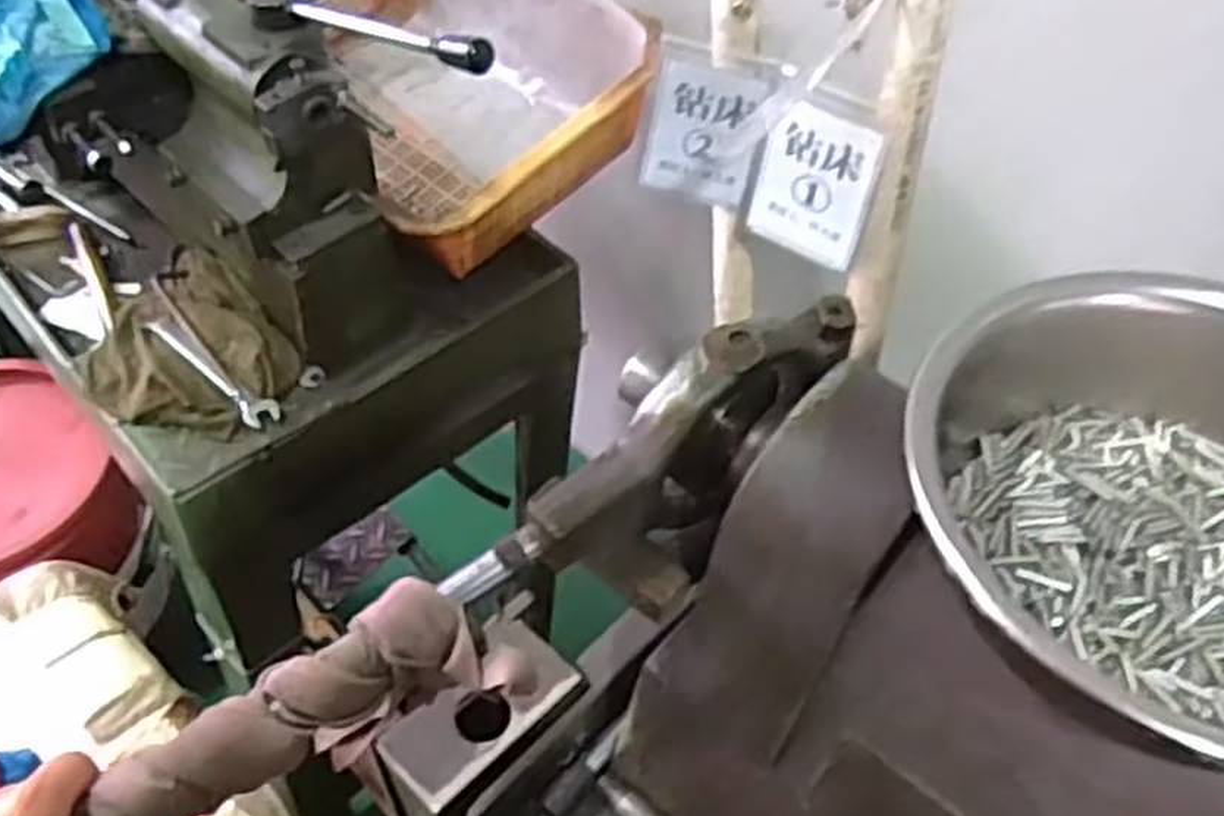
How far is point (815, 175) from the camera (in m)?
0.567
